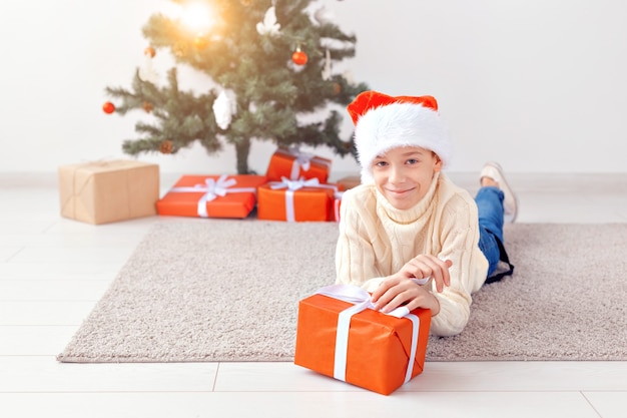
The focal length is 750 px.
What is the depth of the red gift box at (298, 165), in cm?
295.1
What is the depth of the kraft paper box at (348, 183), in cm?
297.9
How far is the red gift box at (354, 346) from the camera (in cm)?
138.3
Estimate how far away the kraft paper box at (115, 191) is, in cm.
275.2
